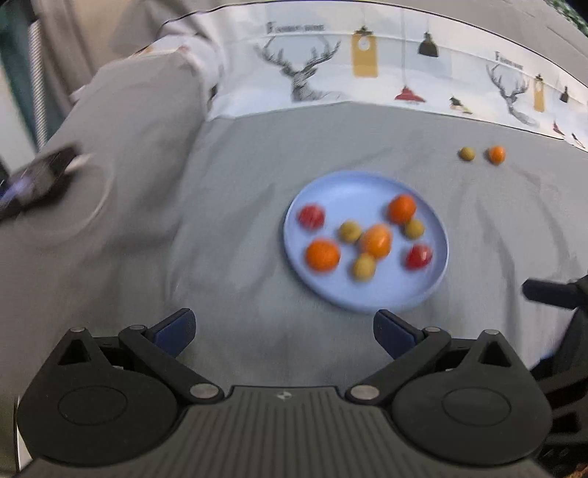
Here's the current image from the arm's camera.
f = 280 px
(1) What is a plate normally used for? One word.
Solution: Serving
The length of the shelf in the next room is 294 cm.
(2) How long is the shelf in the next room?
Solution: The shelf in the next room is 294 cm long.
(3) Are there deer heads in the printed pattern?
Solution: Yes, the printed pattern includes deer heads with antlers.
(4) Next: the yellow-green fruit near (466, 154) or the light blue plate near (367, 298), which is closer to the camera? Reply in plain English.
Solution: It's the light blue plate.
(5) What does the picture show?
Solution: A black gripper is in front of a pale plate of small red, orange and yellowish round items on a grey cloth-covered surface.
